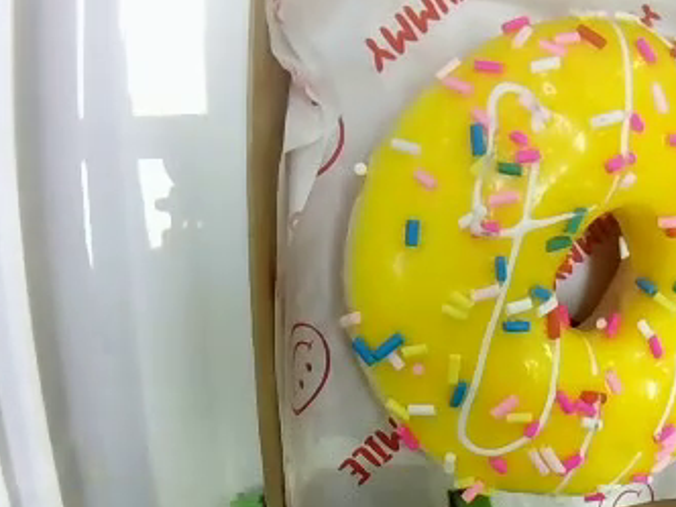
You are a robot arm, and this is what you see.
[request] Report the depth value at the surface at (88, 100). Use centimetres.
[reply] Its depth is about 13.0 centimetres.
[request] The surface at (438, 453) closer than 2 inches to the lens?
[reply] No
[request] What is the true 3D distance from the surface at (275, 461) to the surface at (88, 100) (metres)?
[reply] 0.074 metres or so.
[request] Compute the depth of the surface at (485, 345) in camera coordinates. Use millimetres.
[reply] Around 115 millimetres.
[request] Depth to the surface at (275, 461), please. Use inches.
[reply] Depth: 4.8 inches.
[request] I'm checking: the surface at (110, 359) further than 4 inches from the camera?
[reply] Yes
